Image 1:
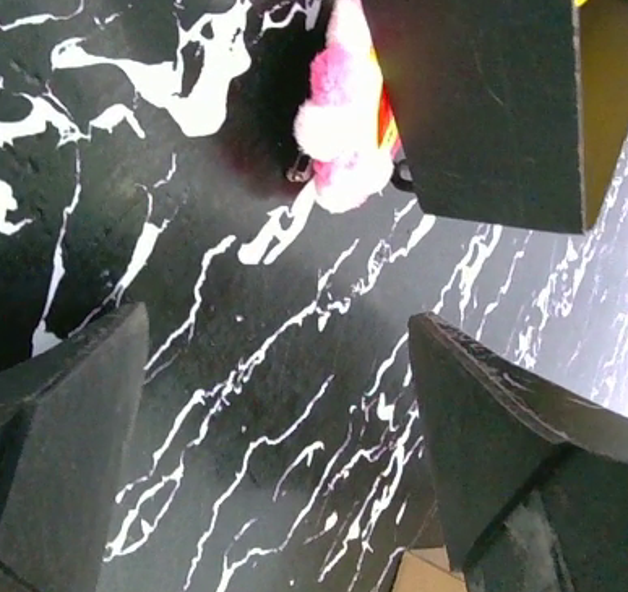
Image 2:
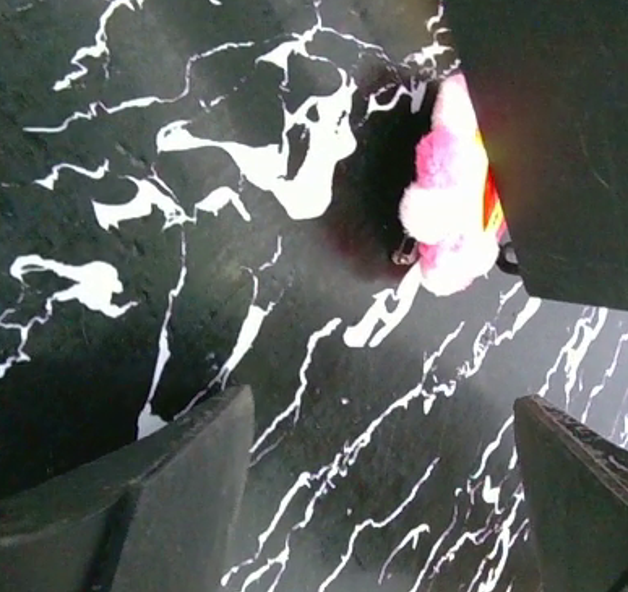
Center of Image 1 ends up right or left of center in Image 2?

Right

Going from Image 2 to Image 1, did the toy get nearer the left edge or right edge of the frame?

Left edge

